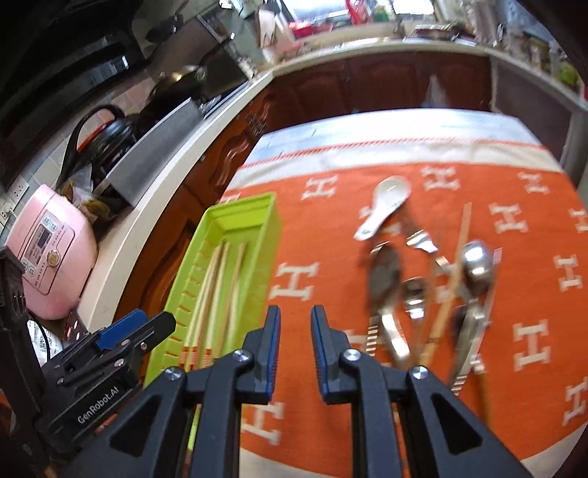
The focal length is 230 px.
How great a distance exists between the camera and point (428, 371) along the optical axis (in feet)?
0.203

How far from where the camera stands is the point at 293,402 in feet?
0.563

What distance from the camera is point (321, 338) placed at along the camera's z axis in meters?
0.091

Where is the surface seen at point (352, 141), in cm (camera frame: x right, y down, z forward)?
(10.4, -20.2, 36.2)

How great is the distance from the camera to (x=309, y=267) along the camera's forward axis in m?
0.248

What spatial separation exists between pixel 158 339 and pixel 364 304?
0.178 m

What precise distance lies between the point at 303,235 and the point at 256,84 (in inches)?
29.33

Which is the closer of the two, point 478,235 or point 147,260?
point 478,235

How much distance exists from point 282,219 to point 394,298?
0.600 feet

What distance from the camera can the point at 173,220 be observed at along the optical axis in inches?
16.00

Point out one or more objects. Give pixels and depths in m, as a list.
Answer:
- tray (264, 235): 0.240 m
- fork (423, 239): 0.212 m

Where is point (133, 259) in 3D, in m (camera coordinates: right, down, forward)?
(-0.265, 0.010, 0.300)

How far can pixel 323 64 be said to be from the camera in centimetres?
74.7

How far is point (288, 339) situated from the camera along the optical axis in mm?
210

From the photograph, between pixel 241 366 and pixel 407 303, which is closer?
pixel 241 366

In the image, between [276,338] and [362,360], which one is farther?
[276,338]

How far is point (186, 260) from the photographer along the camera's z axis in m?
0.272

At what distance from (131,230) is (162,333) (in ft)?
0.836
